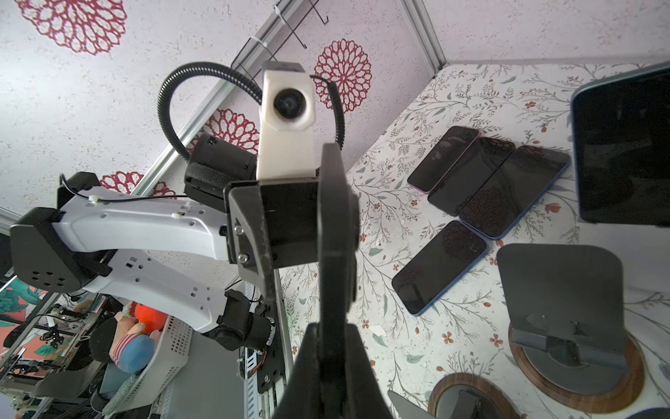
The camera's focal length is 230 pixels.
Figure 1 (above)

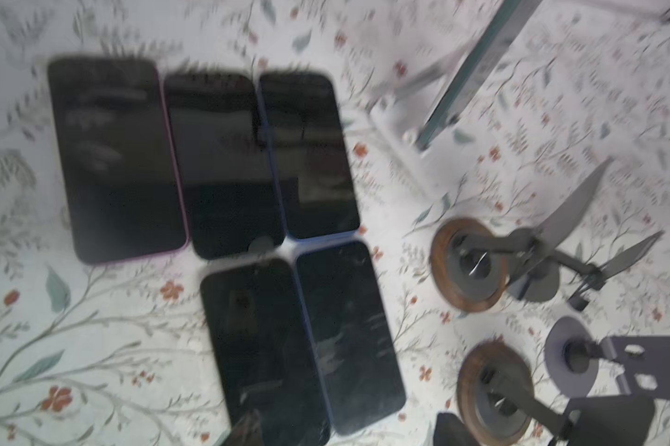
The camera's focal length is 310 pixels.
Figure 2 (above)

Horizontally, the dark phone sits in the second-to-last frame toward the right.
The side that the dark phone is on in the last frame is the left.
